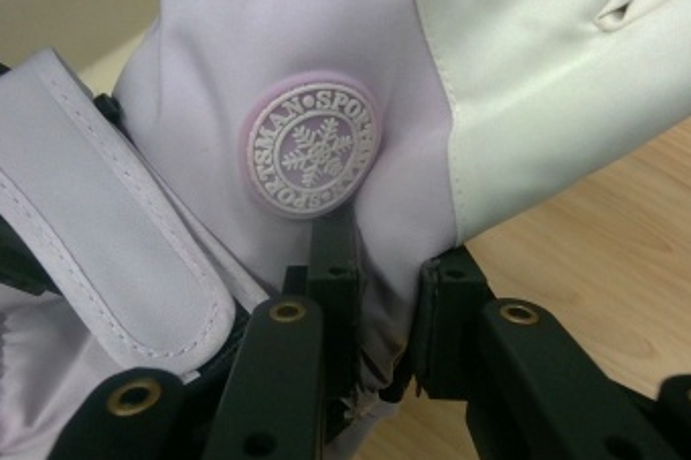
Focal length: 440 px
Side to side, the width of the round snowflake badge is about 0.021 meters.
